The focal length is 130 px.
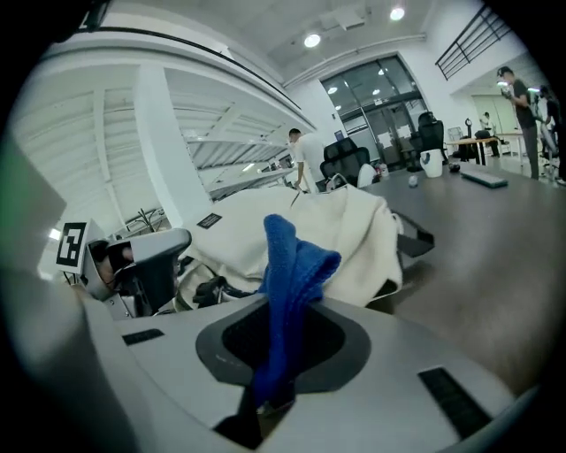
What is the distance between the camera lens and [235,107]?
164.5 centimetres

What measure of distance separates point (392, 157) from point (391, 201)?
5.61 m

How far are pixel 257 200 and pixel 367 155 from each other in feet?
4.27

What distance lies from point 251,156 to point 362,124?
4.73m

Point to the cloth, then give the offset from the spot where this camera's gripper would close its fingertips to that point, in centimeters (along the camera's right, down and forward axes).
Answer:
[289,264], offset (0.9, -2.8, -2.0)

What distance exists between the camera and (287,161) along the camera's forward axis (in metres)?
2.15

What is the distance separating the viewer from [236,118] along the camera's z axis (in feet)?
5.93

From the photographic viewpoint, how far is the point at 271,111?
6.757ft

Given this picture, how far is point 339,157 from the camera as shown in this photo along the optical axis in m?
1.21

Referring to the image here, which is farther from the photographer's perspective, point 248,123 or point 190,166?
point 248,123

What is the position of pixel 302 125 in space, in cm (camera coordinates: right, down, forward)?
(42.5, -281.9, 316.0)

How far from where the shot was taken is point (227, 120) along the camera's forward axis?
6.053 ft

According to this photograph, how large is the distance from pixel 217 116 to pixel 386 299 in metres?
2.91

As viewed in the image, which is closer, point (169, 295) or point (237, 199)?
point (169, 295)

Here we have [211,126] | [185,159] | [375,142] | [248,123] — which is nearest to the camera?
[185,159]

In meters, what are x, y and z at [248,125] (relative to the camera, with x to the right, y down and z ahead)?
(-0.863, -2.331, 2.562)

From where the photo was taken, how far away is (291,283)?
0.08 meters

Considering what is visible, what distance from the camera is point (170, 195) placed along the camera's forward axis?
55.7 cm
